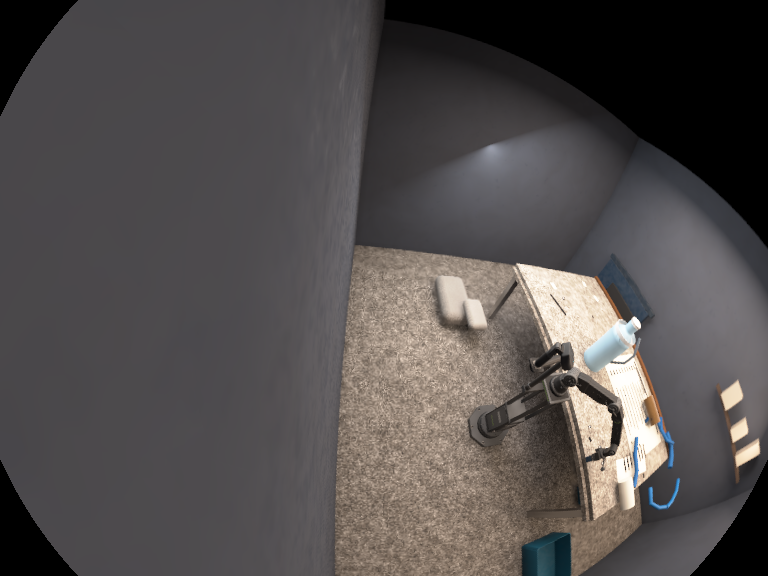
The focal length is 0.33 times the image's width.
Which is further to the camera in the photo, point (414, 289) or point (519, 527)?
point (414, 289)

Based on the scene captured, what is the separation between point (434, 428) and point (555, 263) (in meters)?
3.210

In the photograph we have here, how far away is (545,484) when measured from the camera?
56.59 inches

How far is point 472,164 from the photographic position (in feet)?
7.733

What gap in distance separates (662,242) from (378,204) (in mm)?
3516

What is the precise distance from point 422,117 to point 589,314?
2449mm

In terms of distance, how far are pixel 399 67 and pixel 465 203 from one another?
1.662m

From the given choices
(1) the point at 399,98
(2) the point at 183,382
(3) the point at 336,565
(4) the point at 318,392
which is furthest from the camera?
(1) the point at 399,98

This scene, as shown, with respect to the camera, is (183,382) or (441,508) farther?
(441,508)

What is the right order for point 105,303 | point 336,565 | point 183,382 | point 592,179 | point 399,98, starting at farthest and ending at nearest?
point 592,179 → point 399,98 → point 336,565 → point 183,382 → point 105,303

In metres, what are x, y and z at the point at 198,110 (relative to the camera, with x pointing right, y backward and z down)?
(-0.058, -0.050, -0.056)

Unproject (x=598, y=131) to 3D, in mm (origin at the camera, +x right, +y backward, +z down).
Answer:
(2522, -1800, -1840)

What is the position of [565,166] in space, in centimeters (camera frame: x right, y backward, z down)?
(215.9, -222.8, -144.5)

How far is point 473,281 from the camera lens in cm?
304.4

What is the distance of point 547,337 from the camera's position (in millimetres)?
1622

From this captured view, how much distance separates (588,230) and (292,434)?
4264 millimetres

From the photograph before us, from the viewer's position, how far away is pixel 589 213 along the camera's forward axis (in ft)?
8.738

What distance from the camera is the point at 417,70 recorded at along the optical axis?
1658 mm

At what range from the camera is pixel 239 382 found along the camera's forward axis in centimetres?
11.0

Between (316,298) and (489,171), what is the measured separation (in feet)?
8.899

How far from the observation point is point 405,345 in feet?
7.556

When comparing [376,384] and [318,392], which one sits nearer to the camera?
[318,392]

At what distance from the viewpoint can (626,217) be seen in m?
2.165
